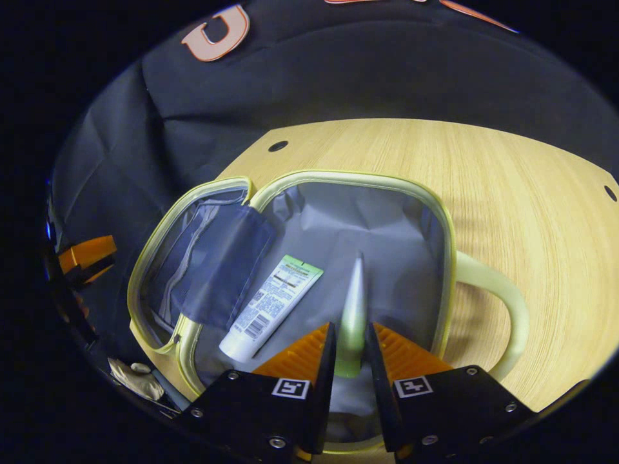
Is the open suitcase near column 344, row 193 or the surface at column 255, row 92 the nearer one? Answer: The open suitcase near column 344, row 193
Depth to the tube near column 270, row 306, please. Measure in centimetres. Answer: Approximately 19.5 centimetres
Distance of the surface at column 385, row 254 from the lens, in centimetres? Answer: Approximately 20.0 centimetres
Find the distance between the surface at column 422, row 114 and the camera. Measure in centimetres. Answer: Approximately 32.3 centimetres
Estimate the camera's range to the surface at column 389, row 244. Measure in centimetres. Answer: Approximately 20.4 centimetres
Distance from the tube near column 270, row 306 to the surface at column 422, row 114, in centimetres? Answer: Approximately 47.7 centimetres
